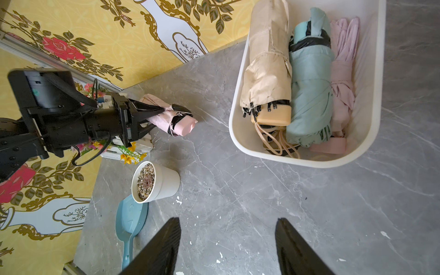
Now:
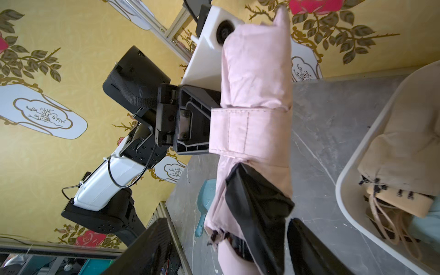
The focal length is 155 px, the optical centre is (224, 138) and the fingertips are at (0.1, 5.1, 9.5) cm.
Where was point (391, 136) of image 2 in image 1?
[252, 65]
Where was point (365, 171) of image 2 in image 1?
[243, 102]
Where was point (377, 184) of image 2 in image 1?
[252, 108]
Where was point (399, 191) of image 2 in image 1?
[268, 106]
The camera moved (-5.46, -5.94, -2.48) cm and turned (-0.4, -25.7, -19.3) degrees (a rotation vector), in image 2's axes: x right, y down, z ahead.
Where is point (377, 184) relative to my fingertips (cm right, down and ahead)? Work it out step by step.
Match in image 1: (252, 108)
Lens distortion: small, but non-square pixels can throw off triangulation
Depth ≈ 18.1 cm
Right of the camera ≈ 17.8 cm
Down from the camera ≈ 5.0 cm
From the fingertips = (right, down, depth) − fingertips = (17.8, 5.0, 18.1) − (0.1, 5.1, 9.5) = (17.7, -0.1, 8.6) cm
Between the fingers? no
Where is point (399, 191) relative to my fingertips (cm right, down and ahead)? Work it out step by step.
Match in image 1: (268, 106)
Lens distortion: small, but non-square pixels can throw off triangulation
Depth ≈ 17.3 cm
Right of the camera ≈ 19.6 cm
Down from the camera ≈ 5.5 cm
From the fingertips = (right, down, depth) − fingertips = (19.6, 5.5, 17.3) − (0.1, 5.1, 9.5) = (19.5, 0.4, 7.8) cm
Between the fingers? no
